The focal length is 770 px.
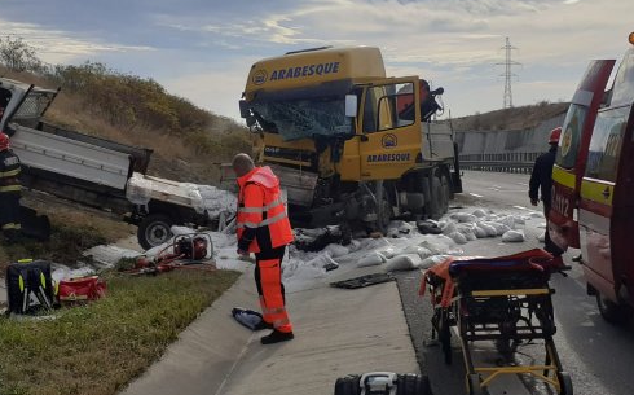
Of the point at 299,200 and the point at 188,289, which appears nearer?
the point at 188,289

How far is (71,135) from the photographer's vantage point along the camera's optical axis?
13.4 meters

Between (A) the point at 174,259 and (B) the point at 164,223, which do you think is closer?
(A) the point at 174,259

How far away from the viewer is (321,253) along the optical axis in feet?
38.5

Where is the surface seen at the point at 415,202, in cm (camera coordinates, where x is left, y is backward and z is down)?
(-184, -1434, 10)

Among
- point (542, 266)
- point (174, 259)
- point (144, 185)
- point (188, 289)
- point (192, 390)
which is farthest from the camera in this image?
point (144, 185)

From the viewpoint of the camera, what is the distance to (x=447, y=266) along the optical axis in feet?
17.5

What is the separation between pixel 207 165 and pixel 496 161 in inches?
856

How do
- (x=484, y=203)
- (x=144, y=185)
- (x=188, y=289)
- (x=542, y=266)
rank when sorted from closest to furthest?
(x=542, y=266)
(x=188, y=289)
(x=144, y=185)
(x=484, y=203)

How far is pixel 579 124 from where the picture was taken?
26.5 feet

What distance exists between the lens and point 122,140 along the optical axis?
2784cm

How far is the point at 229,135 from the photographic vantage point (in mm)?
38213

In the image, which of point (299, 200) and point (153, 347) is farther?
point (299, 200)

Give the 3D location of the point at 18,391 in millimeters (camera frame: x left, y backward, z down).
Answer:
(1859, -4754, 1210)

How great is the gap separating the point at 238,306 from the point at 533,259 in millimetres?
4478

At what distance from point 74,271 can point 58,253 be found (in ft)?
3.43

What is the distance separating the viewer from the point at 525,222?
14.0 m

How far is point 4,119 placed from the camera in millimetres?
12206

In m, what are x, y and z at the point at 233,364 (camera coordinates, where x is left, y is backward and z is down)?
(0.75, -6.87, 1.50)

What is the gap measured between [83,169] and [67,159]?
309 millimetres

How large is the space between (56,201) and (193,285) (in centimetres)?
466

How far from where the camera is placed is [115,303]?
7390 millimetres

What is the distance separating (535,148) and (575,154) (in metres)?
35.4
